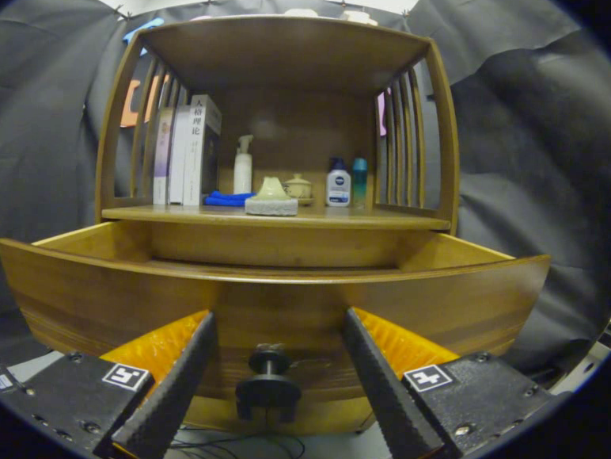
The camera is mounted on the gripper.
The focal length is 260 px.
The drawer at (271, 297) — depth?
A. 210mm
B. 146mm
B. 146mm
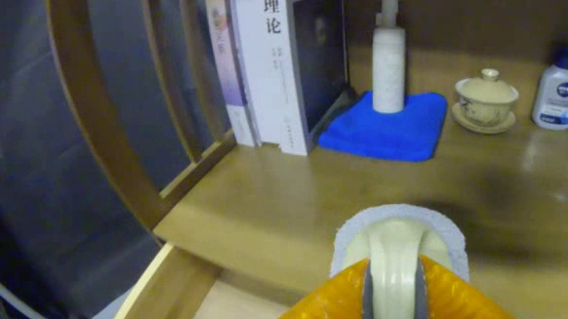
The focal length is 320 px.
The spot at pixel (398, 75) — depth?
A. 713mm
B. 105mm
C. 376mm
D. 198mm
C. 376mm
